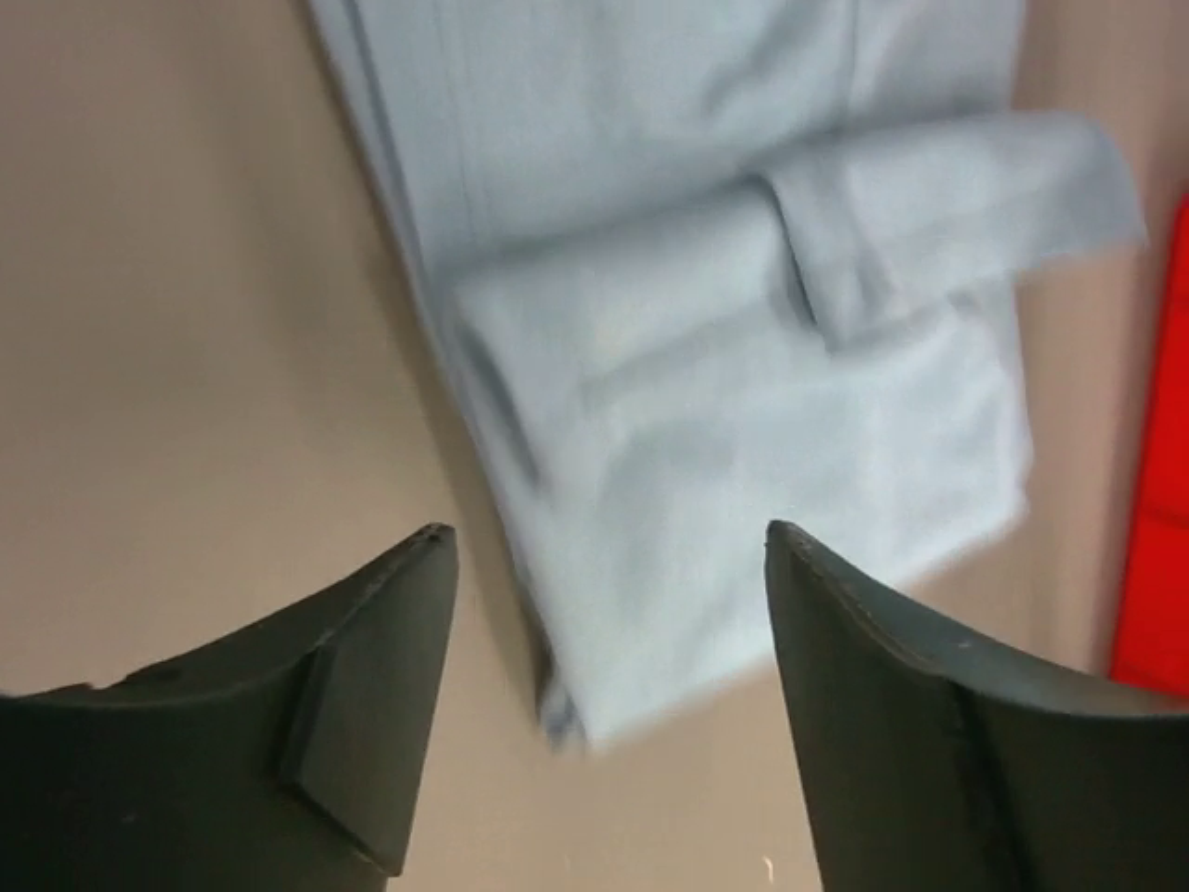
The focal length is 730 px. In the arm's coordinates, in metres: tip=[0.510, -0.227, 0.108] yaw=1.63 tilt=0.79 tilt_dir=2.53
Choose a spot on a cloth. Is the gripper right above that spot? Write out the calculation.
Cloth: at (682, 363)
Spot straight below the gripper: (492, 466)
Gap right in the picture ≈ 0.059 m
Gap up in the picture ≈ 0.024 m
Picture right, in the arm's axes = (cos(yaw), sin(yaw)) = (cos(1.63), sin(1.63)) = (-0.059, 0.998)
Picture up, in the arm's axes = (-sin(yaw), cos(yaw)) = (-0.998, -0.059)
Move = gap right * picture right + gap up * picture up = 0.059 * (-0.059, 0.998) + 0.024 * (-0.998, -0.059) = (-0.027, 0.057) m
New position = tip + move = (0.510, -0.227) + (-0.027, 0.057) = (0.483, -0.170) m
Length of the move = sqrt((-0.027)^2 + 0.057^2) = 0.063 m
Lined up (within 0.02 m)? 0.063 >= 0.02, so no
